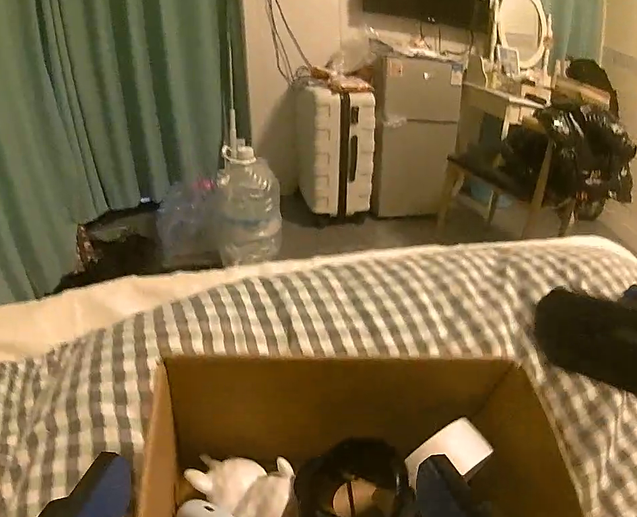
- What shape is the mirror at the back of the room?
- The mirror is oval.
- Find the distance between the cardboard box @ (328, 402) and the camera. (in metres)
- approx. 0.22 meters
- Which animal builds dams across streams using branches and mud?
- The beaver
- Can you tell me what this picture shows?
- An open cardboard box holding a white plush toy and a few other items sits on a checkered bedspread, with a suitcase, a fridge and a dressing table in the room behind.
- Any idea how far the spot at pixel (335, 404) is from the spot at pixel (57, 272)? (in metres)
- approx. 1.59 meters
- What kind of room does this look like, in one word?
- Bedroom
- camera distance: the spot at pixel (244, 19) less than the spot at pixel (12, 263)? Yes or no?
- no
- Checking: how far is the spot at pixel (244, 19) from the cardboard box @ (328, 402)? (in metres)
- approx. 2.00 meters
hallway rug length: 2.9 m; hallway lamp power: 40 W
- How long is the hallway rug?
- The hallway rug is 2.9 m long.
